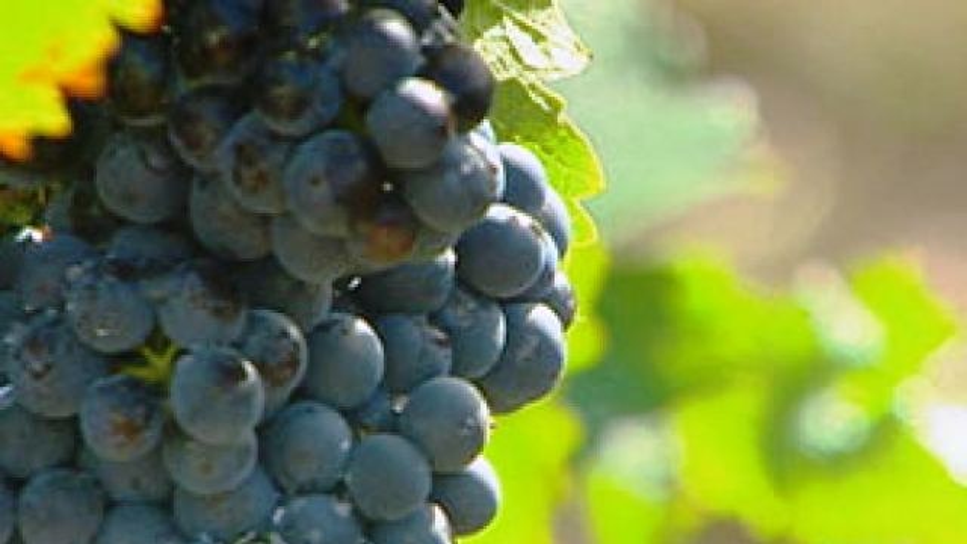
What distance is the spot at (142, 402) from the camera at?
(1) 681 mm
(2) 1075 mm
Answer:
(1)
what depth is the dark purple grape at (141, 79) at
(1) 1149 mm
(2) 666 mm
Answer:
(2)
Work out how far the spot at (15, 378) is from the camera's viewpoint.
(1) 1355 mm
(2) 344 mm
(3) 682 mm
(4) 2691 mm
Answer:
(3)
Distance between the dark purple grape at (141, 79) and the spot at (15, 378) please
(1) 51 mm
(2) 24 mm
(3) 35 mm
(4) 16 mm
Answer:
(1)
